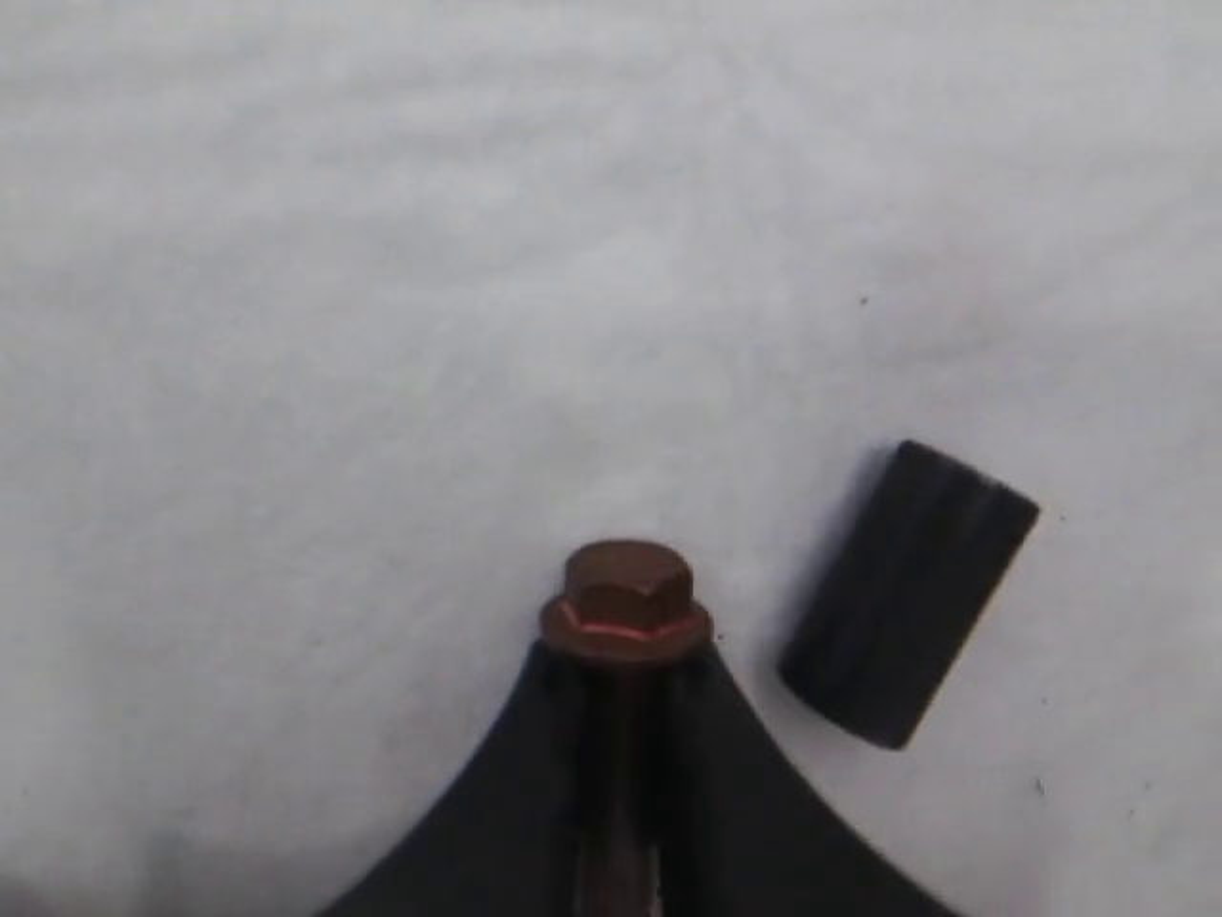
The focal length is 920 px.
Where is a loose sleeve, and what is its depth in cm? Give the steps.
Location: (907, 595)
Edge pixels: (828, 718), (973, 469)
Size in pixels = sqrt((973 - 828)^2 + (718 - 469)^2) = 288 px
Real size ≈ 3.5 cm
Distance = focal length * real size / size in pixels = 920 * 3.5 / 288 = 11.2 cm
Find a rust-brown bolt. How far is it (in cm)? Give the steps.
Location: (625, 608)
Edge pixels: (547, 603), (699, 603)
Size in pixels = 699 - 547 = 152 px
Real size ≈ 1.9 cm
Distance = focal length * real size / size in pixels = 920 * 1.9 / 152 = 11.5 cm
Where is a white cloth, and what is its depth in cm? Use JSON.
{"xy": [384, 287], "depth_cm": 10.9}
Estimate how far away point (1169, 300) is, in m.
0.12
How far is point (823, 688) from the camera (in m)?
0.11
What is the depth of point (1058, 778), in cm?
13.2
